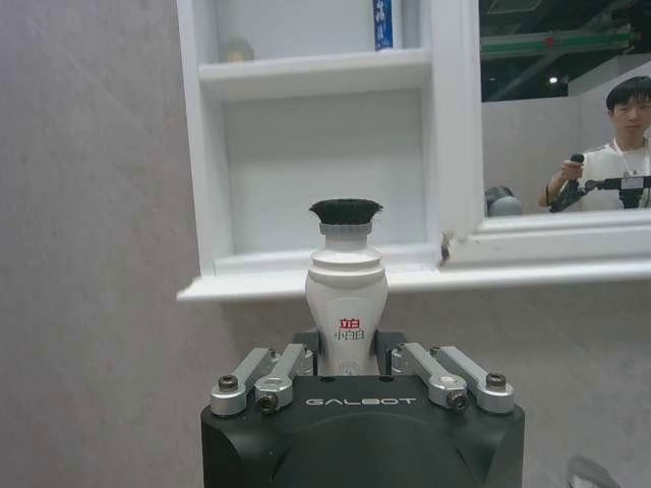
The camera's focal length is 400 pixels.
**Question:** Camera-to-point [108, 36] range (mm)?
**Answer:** 562

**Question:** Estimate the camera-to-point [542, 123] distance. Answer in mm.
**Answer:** 533

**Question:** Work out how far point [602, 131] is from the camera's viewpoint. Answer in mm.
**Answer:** 533

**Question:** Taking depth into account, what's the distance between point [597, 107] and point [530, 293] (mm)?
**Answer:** 266

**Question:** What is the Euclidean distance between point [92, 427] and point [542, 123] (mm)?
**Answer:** 798

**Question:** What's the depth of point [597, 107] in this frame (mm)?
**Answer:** 533

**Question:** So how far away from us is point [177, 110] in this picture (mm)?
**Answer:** 567

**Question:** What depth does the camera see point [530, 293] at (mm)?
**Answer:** 569

